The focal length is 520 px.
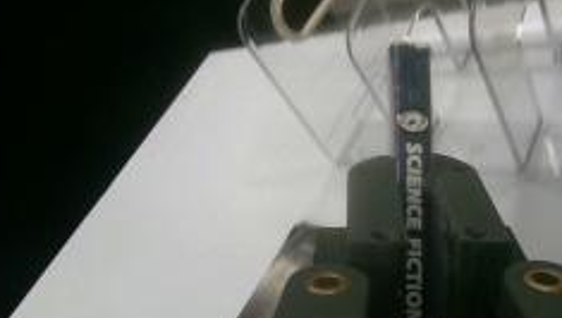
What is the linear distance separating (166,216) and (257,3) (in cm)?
23.9

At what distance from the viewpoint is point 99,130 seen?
1453mm

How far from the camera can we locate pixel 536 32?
38.8cm

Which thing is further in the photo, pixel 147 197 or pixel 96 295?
pixel 147 197

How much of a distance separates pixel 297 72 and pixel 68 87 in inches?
44.88

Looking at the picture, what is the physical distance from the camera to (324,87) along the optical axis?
1.360 feet

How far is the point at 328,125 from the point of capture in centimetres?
41.5

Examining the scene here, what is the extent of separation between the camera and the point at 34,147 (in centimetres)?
132.4

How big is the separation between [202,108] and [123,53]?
38.41 inches

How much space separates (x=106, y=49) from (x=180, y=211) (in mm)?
1089

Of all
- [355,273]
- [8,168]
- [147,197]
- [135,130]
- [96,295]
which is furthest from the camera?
[135,130]

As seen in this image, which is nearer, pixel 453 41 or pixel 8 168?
pixel 453 41

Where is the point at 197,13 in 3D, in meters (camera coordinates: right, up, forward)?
(-0.254, 0.457, 1.692)

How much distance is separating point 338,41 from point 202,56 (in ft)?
4.403

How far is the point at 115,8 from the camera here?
1.488 meters

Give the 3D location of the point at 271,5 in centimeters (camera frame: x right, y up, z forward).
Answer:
(-0.5, 10.6, 36.6)

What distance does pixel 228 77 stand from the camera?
2.095ft

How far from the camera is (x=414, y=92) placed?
0.098 metres

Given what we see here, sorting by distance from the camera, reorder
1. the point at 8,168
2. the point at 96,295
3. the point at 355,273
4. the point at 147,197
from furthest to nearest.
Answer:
the point at 8,168, the point at 147,197, the point at 96,295, the point at 355,273

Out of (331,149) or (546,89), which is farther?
(331,149)

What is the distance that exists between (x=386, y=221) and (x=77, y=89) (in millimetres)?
1439

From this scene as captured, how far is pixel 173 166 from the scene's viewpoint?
1.863 feet

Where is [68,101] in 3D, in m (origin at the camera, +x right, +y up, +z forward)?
(-0.522, 0.143, 1.390)
